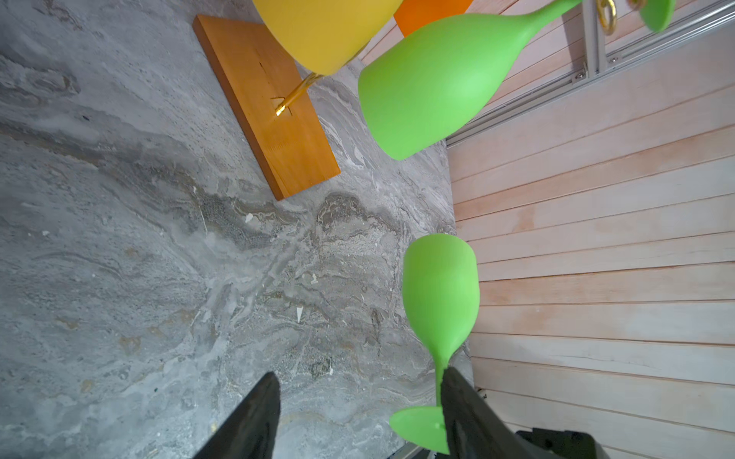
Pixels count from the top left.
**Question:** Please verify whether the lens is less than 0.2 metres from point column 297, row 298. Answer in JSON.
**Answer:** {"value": false}

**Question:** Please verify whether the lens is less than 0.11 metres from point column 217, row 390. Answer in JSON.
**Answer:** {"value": false}

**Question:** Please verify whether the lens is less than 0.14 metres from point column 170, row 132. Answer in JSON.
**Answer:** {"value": false}

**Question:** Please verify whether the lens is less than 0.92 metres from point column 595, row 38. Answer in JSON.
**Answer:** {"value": true}

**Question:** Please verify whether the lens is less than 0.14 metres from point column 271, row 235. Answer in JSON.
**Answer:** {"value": false}

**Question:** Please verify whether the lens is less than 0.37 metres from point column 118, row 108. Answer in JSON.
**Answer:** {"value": true}

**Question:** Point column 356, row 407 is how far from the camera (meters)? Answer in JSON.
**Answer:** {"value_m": 0.376}

